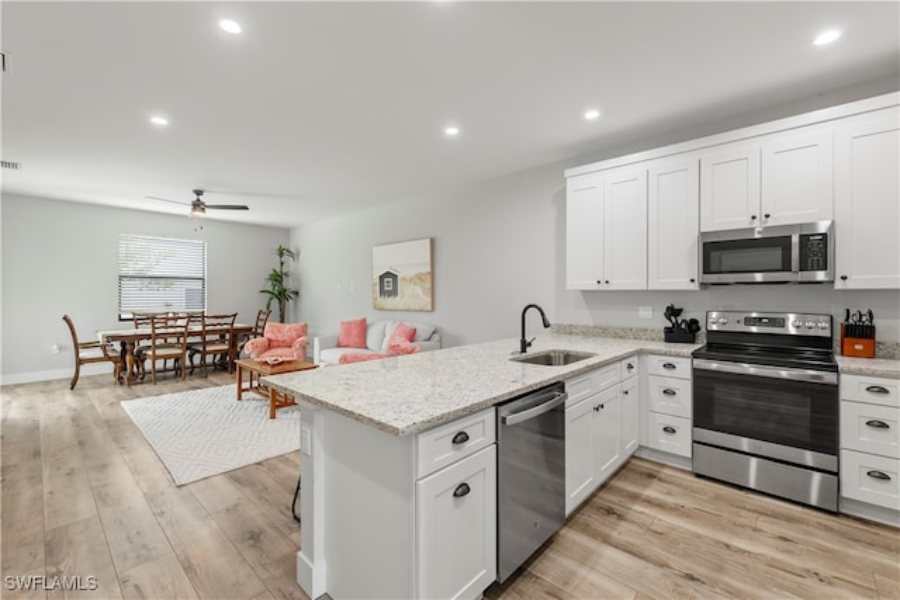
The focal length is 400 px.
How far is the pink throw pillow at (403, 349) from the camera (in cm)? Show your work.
Edges: (386, 350), (418, 346)
True size ≈ 38.3 cm
Apparent size = sqrt((418 - 386)^2 + (350 - 346)^2) = 32 px
Distance from the camera = focal length * true size / apparent size = 400 * 38.3 / 32 = 478.7 cm
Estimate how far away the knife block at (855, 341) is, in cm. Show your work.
Edges: (840, 340), (875, 340)
True size ≈ 22.0 cm
Apparent size = 875 - 840 = 35 px
Distance from the camera = focal length * true size / apparent size = 400 * 22.0 / 35 = 251.4 cm
